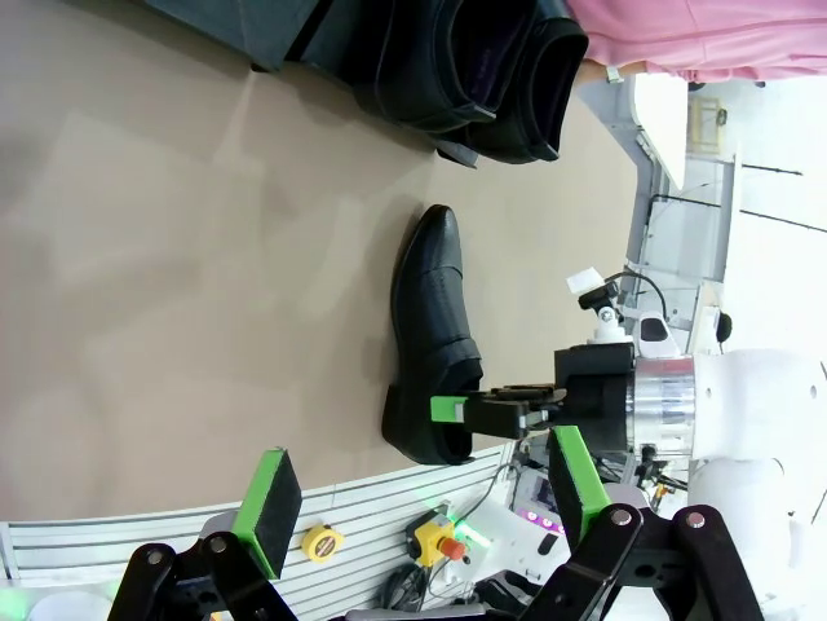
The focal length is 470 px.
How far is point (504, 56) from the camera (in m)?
0.30
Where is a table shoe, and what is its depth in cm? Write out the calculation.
Pixel: (432, 330)
Edge pixels: (427, 463), (445, 206)
Size in the image = √((445 − 427)² + (463 − 206)²) = 258 px
Real size ≈ 27.1 cm
Distance = focal length × real size / size in the image = 470 × 27.1 / 258 = 49.4 cm
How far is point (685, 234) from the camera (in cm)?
347.6
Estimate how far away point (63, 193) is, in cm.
24.0
